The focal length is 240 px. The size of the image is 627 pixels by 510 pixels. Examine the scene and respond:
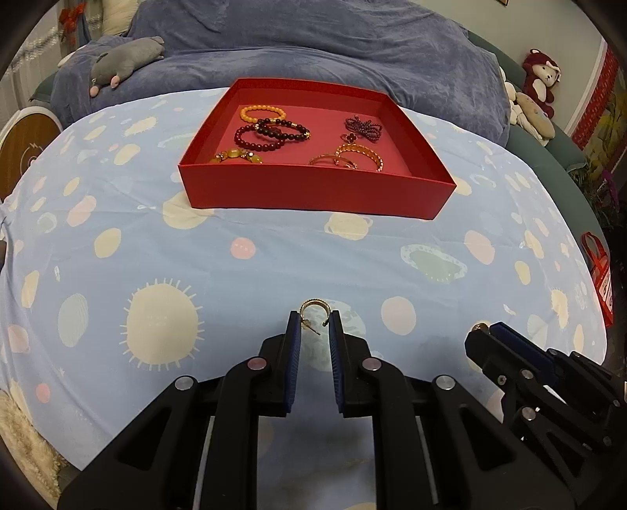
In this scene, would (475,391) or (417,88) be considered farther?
(417,88)

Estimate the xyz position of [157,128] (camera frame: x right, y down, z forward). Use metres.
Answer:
(-0.234, -0.188, 0.268)

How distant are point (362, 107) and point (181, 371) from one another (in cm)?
41.5

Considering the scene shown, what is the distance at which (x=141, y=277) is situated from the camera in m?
0.152

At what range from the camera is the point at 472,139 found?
41.1 cm

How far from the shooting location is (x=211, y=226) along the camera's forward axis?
0.610 feet

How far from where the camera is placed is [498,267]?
20.9cm

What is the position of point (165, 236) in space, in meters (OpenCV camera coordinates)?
(-0.125, -0.015, 0.174)

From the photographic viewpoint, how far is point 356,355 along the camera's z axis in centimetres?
8.5

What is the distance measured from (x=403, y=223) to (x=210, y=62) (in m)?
0.987

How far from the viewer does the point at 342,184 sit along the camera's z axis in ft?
0.607

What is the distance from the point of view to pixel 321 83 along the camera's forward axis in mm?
303

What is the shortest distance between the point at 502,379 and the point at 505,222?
27.5cm

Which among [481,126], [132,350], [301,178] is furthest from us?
[481,126]

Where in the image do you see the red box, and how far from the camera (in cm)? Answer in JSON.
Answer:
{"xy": [314, 196], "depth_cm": 19.5}

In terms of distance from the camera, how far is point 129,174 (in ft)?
0.686

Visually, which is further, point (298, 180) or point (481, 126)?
point (481, 126)
